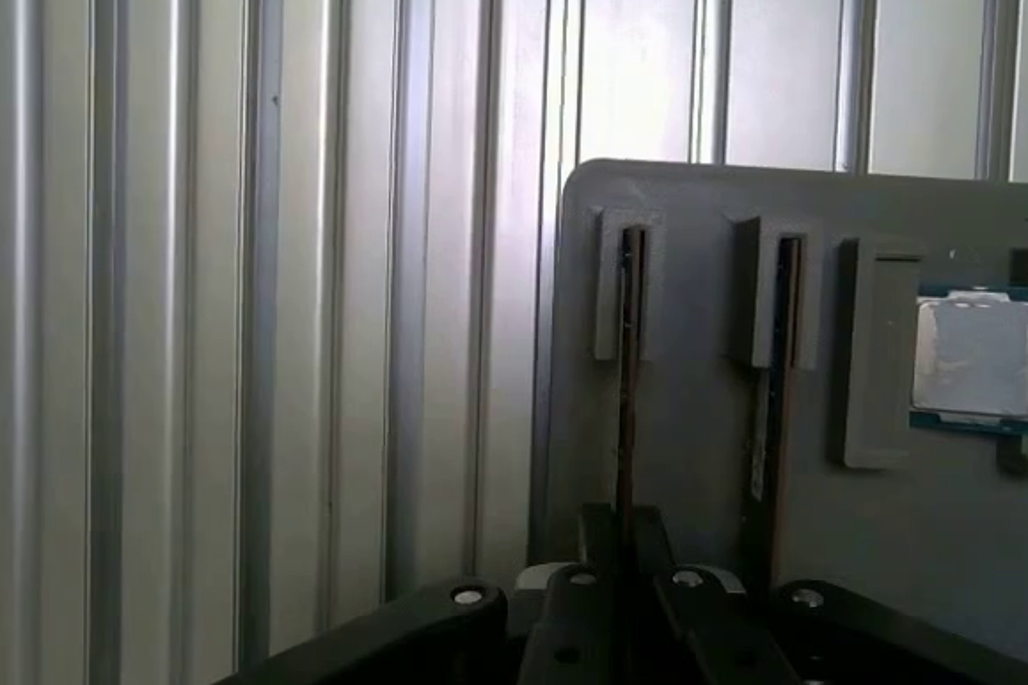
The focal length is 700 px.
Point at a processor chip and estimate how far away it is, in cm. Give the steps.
Pixel: (984, 378)
Opposite edges: (980, 430), (990, 288)
Apparent size = √((990 − 980)² + (430 − 288)²) = 142 px
Real size ≈ 3.6 cm
Distance = focal length × real size / apparent size = 700 × 3.6 / 142 = 17.7 cm
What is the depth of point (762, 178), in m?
0.179
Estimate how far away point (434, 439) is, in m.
0.187
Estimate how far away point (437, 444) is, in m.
0.187
